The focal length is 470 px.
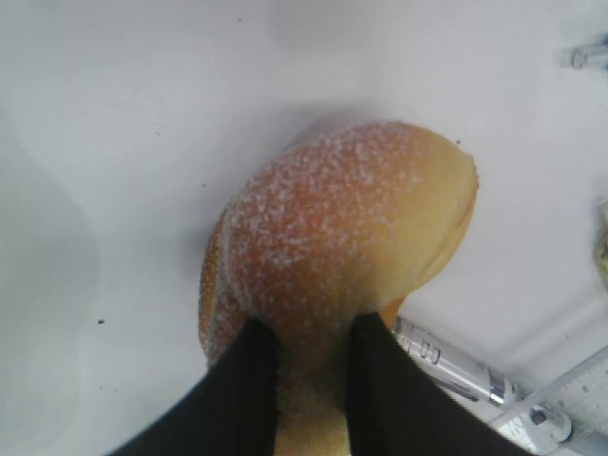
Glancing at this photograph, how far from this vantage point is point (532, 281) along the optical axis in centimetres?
16.7

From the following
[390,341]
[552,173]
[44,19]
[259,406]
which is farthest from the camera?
[552,173]

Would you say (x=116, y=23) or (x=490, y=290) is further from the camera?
(x=490, y=290)

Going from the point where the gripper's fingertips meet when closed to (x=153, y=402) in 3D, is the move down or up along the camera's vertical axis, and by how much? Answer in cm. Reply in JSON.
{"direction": "down", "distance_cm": 3.9}

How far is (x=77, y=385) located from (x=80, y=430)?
0.021 m

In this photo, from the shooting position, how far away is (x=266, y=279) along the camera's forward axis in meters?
0.094

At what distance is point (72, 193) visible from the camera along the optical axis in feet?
0.492

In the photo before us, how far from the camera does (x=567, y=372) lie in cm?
17.6

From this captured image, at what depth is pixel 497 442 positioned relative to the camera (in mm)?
64

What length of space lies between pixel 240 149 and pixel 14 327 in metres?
0.101

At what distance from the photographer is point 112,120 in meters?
0.143

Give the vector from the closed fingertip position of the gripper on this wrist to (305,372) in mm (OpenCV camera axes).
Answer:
(-2, 1, -24)

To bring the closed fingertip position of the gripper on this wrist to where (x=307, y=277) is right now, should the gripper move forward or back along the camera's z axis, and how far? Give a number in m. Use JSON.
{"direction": "back", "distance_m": 0.028}

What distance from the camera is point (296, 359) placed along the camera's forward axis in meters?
0.095

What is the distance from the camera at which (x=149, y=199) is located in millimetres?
152

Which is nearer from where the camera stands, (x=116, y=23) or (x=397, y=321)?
(x=116, y=23)

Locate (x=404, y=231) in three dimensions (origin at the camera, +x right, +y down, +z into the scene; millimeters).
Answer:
(21, 4, 100)

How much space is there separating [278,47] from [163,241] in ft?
0.238

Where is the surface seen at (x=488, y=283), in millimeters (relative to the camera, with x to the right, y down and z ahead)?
(65, 25, 166)

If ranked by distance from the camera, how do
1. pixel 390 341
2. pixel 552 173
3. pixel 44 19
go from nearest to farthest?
pixel 390 341 < pixel 44 19 < pixel 552 173

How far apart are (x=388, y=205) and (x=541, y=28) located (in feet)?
0.277

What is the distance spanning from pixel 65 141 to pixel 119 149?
16mm

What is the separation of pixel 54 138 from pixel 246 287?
0.088 metres

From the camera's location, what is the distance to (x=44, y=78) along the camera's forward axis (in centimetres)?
13.9

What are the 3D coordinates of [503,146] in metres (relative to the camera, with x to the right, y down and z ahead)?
(0.064, -0.021, 0.151)

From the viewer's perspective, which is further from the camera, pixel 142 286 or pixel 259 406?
pixel 142 286

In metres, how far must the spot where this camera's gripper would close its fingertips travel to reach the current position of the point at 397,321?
0.053
